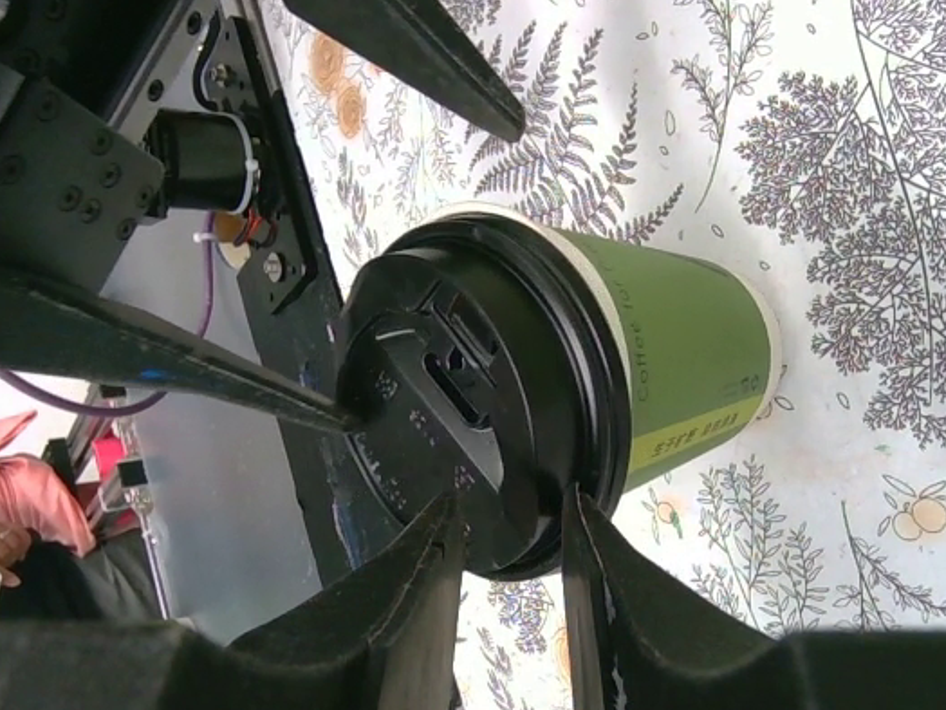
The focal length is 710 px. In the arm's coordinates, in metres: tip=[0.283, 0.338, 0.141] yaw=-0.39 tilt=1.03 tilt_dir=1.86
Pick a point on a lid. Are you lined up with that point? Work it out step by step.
Lid: at (466, 400)
Spot straight below the gripper: (523, 504)
Offset right in the image ~ -0.013 m
Offset up in the image ~ 0.022 m
Image right, in the arm's axes = (cos(yaw), sin(yaw)) = (cos(-0.39), sin(-0.39)) = (0.925, -0.380)
Image up, in the arm's axes = (-sin(yaw), cos(yaw)) = (0.380, 0.925)
Move = offset right * image right + offset up * image up = -0.013 * (0.925, -0.380) + 0.022 * (0.380, 0.925) = (-0.004, 0.025) m
New position = tip + move = (0.283, 0.338) + (-0.004, 0.025) = (0.279, 0.363) m
Distance to move = sqrt((-0.004)**2 + 0.025**2) = 0.025 m
Lined up (within 0.02 m)? 0.025 >= 0.02, so no
